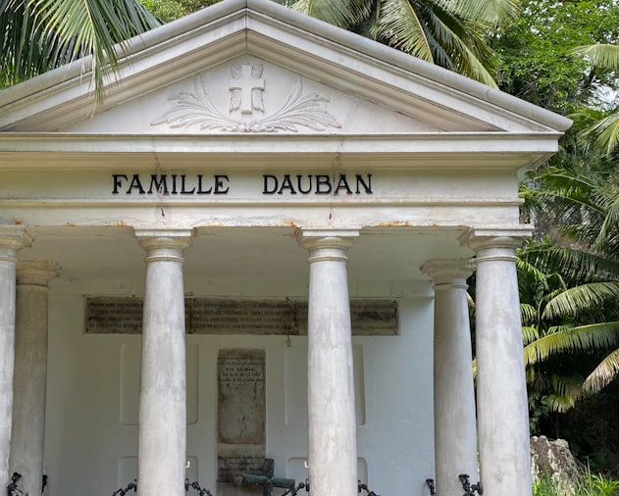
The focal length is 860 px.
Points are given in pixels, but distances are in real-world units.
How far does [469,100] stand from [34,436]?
6.20 metres

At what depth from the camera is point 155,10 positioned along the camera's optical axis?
25.8 metres

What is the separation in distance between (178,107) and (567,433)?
66.5 feet

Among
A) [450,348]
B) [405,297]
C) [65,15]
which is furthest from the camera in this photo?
[405,297]

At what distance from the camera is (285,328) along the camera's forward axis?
12.1 meters

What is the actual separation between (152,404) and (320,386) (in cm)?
168

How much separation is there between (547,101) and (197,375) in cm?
2084

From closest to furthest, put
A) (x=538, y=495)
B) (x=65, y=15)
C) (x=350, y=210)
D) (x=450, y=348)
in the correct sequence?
(x=65, y=15) < (x=350, y=210) < (x=450, y=348) < (x=538, y=495)

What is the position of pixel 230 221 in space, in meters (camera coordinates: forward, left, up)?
(8.69, 0.81, 0.27)

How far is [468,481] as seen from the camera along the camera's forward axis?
9.83 meters

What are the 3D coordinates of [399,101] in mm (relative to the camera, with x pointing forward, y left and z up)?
(8893, -907, 1485)

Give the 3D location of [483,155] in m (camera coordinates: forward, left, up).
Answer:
(8.80, -1.73, 0.92)

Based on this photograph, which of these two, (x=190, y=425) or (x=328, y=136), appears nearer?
(x=328, y=136)

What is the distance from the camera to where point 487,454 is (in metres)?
8.60

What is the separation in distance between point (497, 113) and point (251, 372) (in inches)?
204

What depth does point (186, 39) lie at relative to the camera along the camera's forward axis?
8592 millimetres

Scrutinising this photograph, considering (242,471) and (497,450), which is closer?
(497,450)

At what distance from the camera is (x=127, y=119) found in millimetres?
8648

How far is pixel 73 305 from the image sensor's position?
11.8m

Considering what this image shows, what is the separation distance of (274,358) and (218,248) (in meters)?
2.56

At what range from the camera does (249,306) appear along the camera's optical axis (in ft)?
39.8

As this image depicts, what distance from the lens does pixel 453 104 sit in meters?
8.80

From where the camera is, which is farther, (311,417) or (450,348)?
(450,348)
